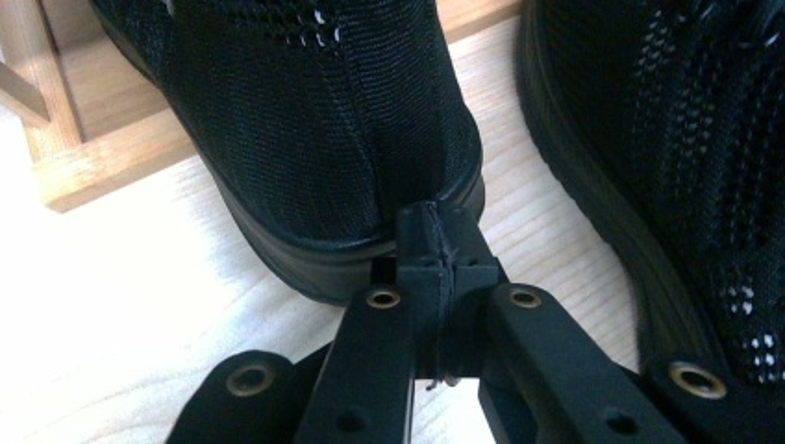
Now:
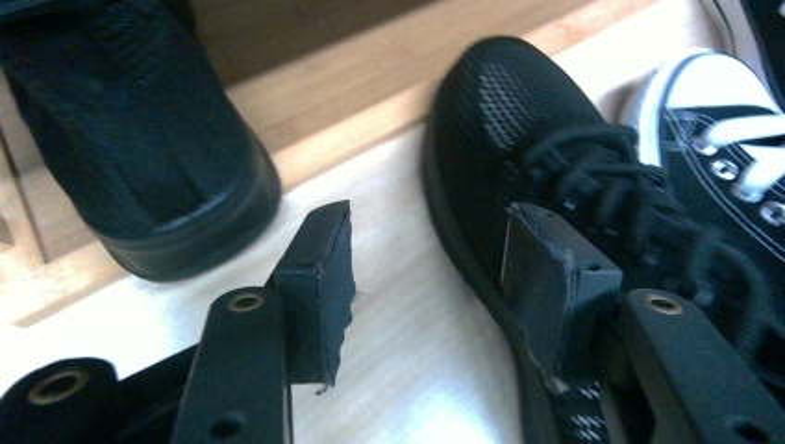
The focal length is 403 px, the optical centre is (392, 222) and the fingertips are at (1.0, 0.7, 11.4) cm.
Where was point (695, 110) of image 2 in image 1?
out of view
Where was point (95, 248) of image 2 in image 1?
[136, 129]
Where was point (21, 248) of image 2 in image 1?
[58, 125]
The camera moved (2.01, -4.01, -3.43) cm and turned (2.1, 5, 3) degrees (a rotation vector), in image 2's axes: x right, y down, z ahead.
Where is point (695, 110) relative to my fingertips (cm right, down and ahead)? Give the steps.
In image 1: out of view, so can't triangulate
Depth ≈ 21.5 cm
Right of the camera ≈ 16.3 cm
Down from the camera ≈ -6.1 cm
Offset = (right, down, depth) - fingertips = (16.3, -6.1, 21.5) - (1.0, 0.7, 11.4) = (15.3, -6.8, 10.1) cm
Between the fingers? no
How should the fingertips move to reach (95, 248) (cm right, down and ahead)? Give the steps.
In image 1: (136, 129)
Lens distortion: small
Corrected for the turn = (136, 129) rotated by (-2.1, -5, -3) degrees = (81, 154)
Parallax in y = 154 - 248 = -94 px
Pixels from centre = 154 - 222 = -68 px
Depth = (focal length × move down - pixels from centre × move ahead) / parallax = (403 × (-4.01) - (-68) × (-3.43)) / (-94) = (-1616.03 - 233.24) / (-94) = -1849.27 / (-94) = 19.7 cm
Right of the camera ≈ -14.7 cm
Down from the camera ≈ 1.3 cm
Offset = (right, down, depth) - fingertips = (-14.7, 1.3, 19.7) - (1.0, 0.7, 11.4) = (-15.7, 0.6, 8.3) cm
Between the fingers? no
